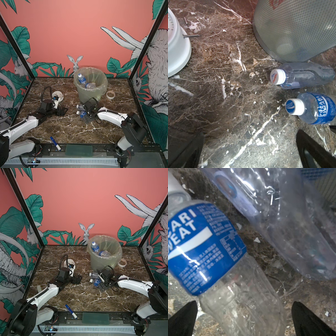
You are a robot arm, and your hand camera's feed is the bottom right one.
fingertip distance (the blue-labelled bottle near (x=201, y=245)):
7 cm.
